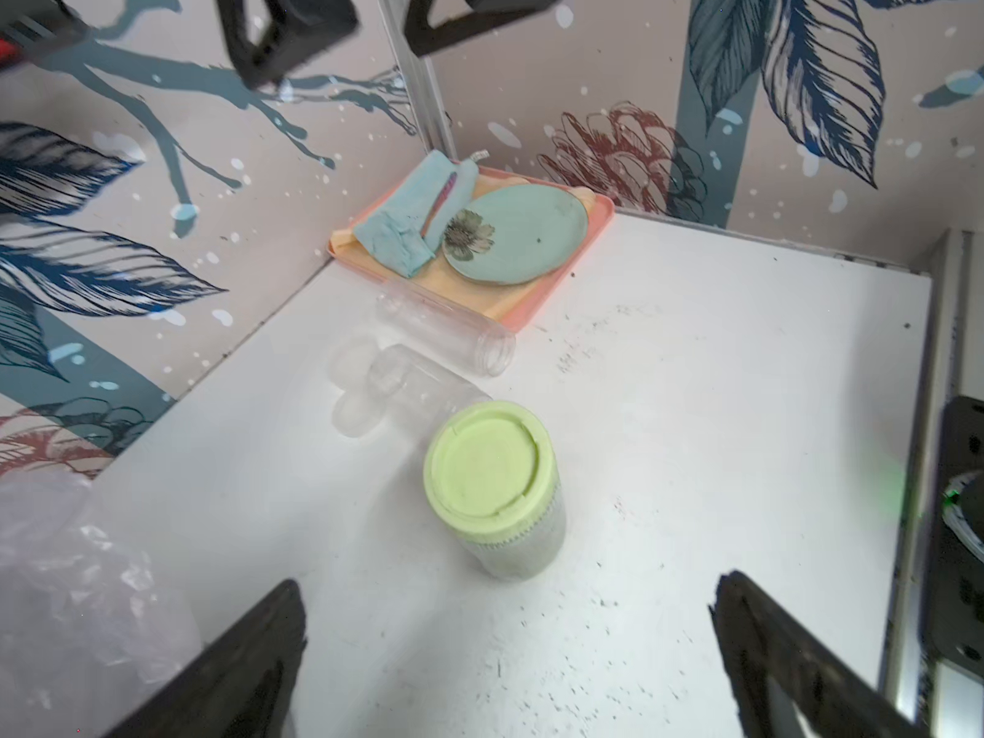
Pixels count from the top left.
### State the distance between the gripper fingertips and the pale green lid at (491, 478). In cm, please.
15.0

### Say whether the arm needs to shift left or right to align with the pink tray at (515, 318).
right

### Along the approach direction, how far must the gripper still advance to reach the pink tray at (515, 318)? In cm, please.
39.7

